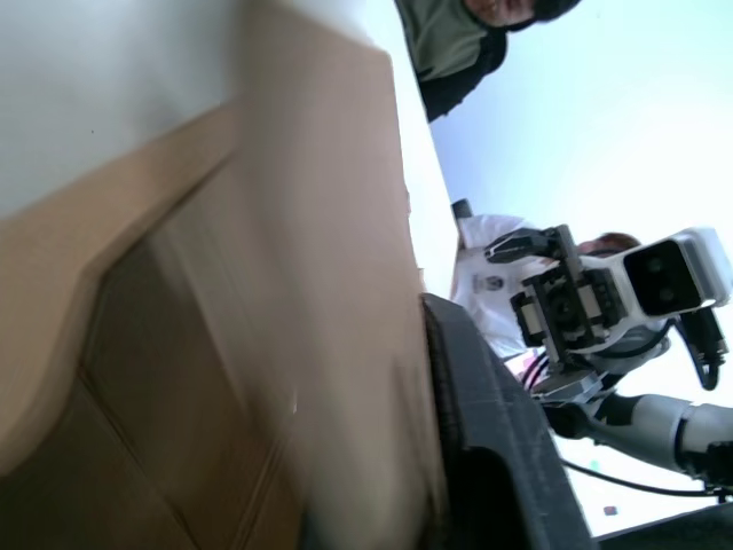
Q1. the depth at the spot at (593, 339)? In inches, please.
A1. 10.6 inches

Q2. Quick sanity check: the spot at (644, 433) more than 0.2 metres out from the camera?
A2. yes

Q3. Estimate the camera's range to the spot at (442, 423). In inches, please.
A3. 2.5 inches

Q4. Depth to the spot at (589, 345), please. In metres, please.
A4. 0.270 metres

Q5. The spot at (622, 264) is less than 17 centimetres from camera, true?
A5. no

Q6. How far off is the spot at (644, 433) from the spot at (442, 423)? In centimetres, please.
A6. 42.0 centimetres

